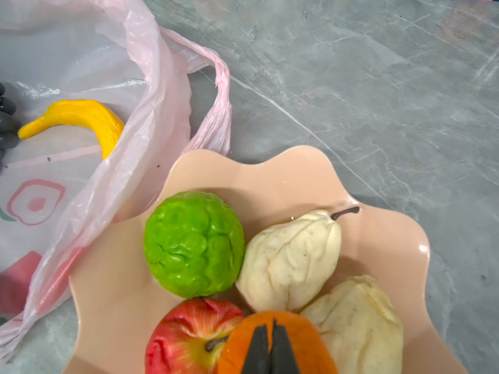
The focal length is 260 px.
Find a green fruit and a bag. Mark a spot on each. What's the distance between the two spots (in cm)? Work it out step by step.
Green fruit: pixel (194, 231), depth: about 15.5 cm
Bag: pixel (64, 34), depth: about 26.1 cm
Offset in the image plane: about 23.7 cm
Depth offset = 26.1 - 15.5 = 10.6 cm
Distance = sqrt(offset in the image plane^2 + depth offset^2) = sqrt(23.7^2 + 10.6^2) = 26.0 cm
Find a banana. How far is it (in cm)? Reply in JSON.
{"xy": [87, 113], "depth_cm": 27.0}
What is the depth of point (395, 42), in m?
0.375
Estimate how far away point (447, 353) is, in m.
0.158
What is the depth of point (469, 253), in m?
0.246
